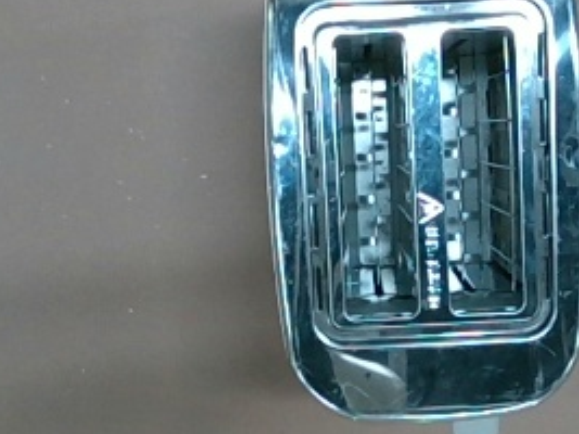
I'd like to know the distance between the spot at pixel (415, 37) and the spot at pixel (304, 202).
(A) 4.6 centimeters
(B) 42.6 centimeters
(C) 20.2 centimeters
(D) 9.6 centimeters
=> (D) 9.6 centimeters
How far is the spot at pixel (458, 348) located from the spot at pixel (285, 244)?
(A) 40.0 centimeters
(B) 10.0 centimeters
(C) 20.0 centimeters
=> (B) 10.0 centimeters
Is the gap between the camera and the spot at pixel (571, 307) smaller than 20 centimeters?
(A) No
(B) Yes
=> (A) No
